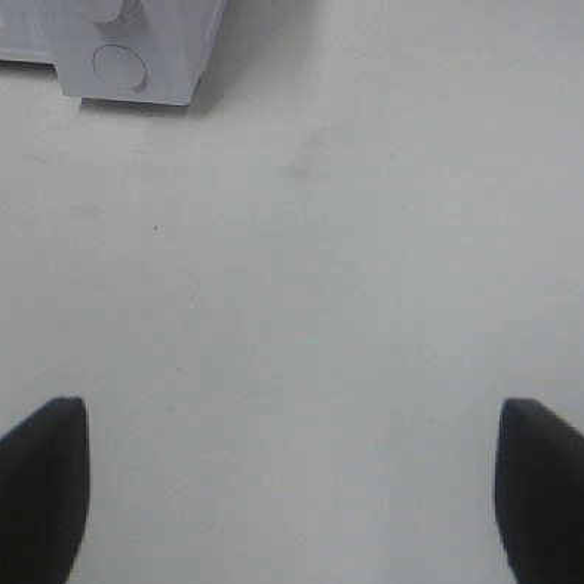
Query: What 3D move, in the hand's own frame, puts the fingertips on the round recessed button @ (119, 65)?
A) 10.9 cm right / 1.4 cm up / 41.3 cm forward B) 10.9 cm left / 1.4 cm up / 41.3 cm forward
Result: B
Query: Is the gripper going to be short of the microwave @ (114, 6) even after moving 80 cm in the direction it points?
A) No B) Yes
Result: A
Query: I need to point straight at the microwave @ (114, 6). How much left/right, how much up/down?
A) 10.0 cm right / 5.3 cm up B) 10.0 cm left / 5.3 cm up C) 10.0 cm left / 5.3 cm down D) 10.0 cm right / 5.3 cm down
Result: B
